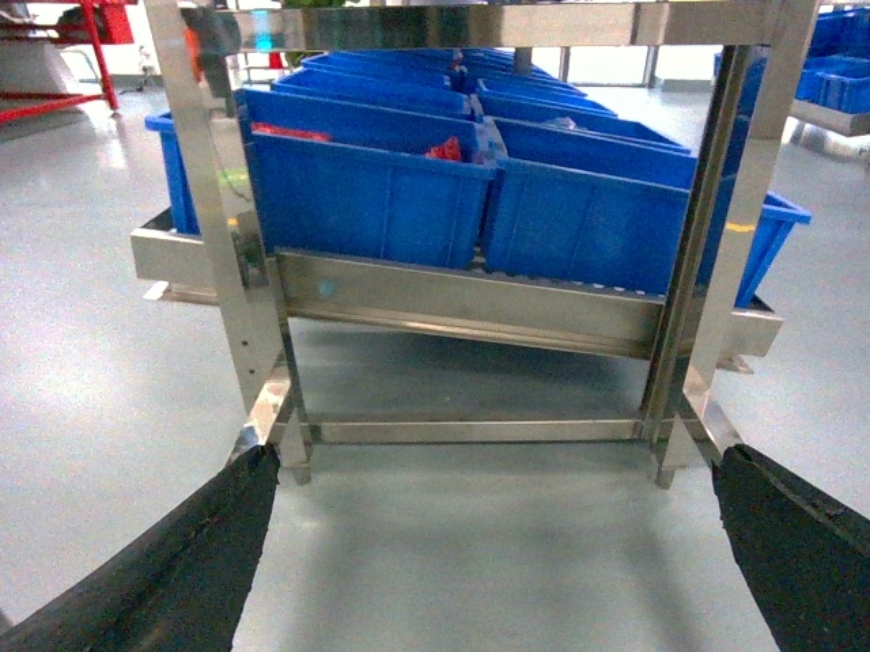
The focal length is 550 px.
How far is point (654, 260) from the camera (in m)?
0.851
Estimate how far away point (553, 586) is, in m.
0.714
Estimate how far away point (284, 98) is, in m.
1.008
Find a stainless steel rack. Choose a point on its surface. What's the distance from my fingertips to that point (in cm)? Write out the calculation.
Where the fingertips would meet: pixel (495, 462), depth ~ 10.1 cm
Stainless steel rack: pixel (689, 329), depth ~ 71.9 cm
Forward = object depth - fingertip depth = 71.9 - 10.1 = 61.8 cm
Right of the fingertips ~ 31.1 cm
Down from the fingertips ~ -3.6 cm
Total distance = sqrt(forward**2 + right**2 + down**2) = sqrt(61.8**2 + 31.1**2 + (-3.6)**2) = 69.3 cm
